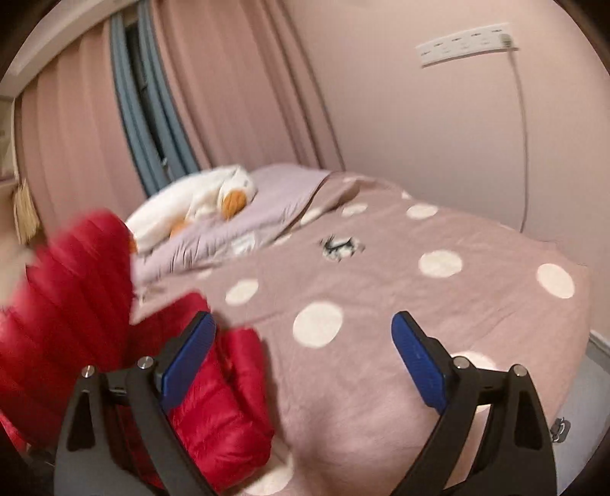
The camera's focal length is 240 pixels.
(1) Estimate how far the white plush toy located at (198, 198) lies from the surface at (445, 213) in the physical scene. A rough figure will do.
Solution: 77 cm
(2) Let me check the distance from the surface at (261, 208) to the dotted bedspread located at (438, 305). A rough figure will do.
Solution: 61 cm
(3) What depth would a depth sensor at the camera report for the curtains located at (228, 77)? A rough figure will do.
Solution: 111 cm
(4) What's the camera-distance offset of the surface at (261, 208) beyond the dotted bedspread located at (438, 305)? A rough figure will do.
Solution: 48 cm
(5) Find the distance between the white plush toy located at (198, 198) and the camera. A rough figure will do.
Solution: 77 cm
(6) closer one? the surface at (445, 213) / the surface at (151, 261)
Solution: the surface at (445, 213)
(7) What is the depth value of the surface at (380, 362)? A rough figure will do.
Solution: 22 cm
